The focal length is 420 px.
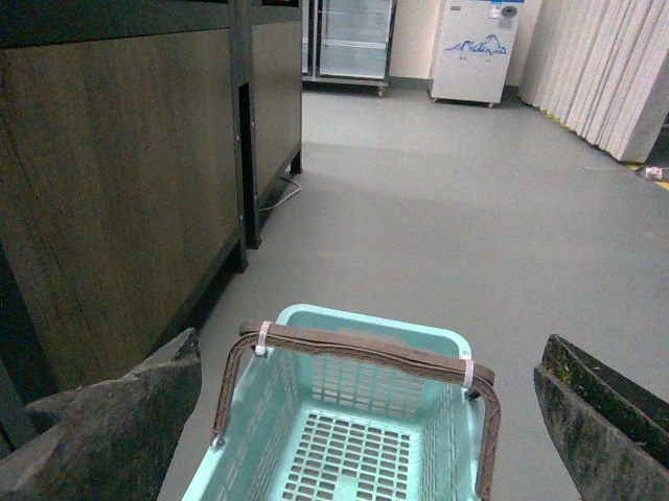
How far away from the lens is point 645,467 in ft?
0.22

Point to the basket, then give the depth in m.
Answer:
(361, 324), 0.622 m

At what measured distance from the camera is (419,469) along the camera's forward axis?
24.90 inches

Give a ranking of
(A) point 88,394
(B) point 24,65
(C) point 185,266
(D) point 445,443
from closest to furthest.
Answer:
(A) point 88,394, (B) point 24,65, (D) point 445,443, (C) point 185,266

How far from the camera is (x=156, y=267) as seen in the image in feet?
2.13

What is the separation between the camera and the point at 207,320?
0.93 meters

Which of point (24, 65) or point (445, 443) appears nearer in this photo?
point (24, 65)

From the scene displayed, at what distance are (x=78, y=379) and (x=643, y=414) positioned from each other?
21.88 inches

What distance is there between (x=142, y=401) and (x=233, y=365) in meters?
0.38

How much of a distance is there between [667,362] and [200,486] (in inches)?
36.76

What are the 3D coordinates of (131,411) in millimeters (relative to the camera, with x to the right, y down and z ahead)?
(-36, 28, 74)

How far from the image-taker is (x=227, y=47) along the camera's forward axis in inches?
32.54

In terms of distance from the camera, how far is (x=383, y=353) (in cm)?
42.3

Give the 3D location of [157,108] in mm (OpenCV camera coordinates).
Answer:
(-257, -217, 604)

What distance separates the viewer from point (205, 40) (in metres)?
0.73

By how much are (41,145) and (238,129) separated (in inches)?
22.71

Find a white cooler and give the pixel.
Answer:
(477, 48)

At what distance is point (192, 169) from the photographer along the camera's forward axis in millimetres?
745

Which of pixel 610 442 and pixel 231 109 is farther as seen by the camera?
pixel 231 109
